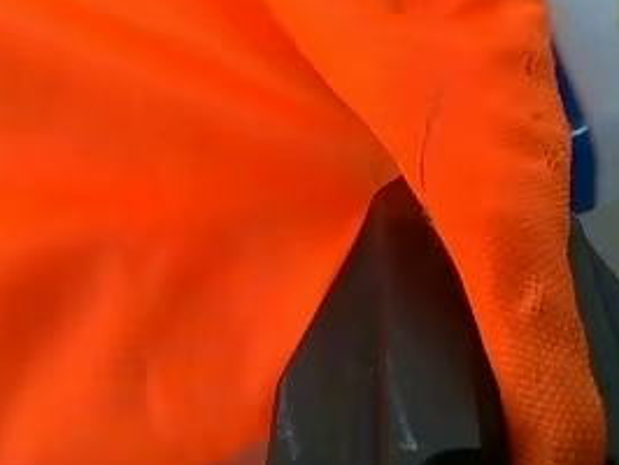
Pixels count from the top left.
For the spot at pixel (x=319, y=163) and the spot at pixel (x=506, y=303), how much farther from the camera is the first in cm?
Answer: Estimated 4.8 cm.
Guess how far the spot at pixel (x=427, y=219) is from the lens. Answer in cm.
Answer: About 8.0 cm from the camera.
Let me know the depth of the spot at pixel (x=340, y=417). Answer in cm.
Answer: The camera is 6.3 cm from the spot at pixel (x=340, y=417).
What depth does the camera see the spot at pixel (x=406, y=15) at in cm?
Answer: 10.3 cm.
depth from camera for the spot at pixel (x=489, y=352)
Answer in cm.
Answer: It's about 6.6 cm away.
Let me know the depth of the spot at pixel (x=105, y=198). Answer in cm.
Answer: I'd estimate 12.2 cm.
